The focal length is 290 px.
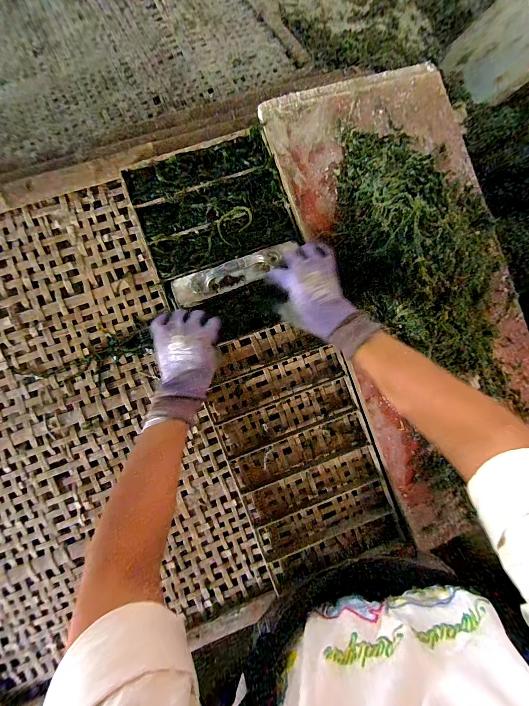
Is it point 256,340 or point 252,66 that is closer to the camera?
point 256,340

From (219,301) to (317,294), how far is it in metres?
0.156

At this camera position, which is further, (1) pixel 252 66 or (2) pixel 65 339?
(1) pixel 252 66

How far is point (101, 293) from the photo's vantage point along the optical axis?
18.10 inches

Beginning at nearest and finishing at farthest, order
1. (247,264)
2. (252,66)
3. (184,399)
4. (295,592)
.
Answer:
(184,399), (247,264), (295,592), (252,66)

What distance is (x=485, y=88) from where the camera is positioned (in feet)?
2.395

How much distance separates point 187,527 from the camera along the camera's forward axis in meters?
0.475

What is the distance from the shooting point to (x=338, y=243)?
1.453 feet

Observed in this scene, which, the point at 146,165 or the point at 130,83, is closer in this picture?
the point at 146,165

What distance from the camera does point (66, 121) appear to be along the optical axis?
578 mm

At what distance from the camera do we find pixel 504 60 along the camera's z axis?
0.702m

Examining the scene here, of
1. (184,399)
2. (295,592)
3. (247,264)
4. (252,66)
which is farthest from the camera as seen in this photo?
(252,66)

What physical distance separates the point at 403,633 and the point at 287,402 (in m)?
0.309

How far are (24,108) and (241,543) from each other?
0.956 metres

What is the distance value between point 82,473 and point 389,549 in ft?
1.699

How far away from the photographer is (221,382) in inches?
18.56

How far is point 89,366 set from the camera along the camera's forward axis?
0.454 metres

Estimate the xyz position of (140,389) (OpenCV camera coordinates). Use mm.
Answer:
(-198, 59, 462)

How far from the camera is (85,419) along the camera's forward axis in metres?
0.449

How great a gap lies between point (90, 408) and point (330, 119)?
0.594 m

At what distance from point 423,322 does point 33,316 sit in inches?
23.45

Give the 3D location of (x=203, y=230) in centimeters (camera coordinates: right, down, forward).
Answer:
(-9.4, -18.9, 44.7)

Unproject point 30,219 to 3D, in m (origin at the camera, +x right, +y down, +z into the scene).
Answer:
(-0.365, -0.209, 0.451)
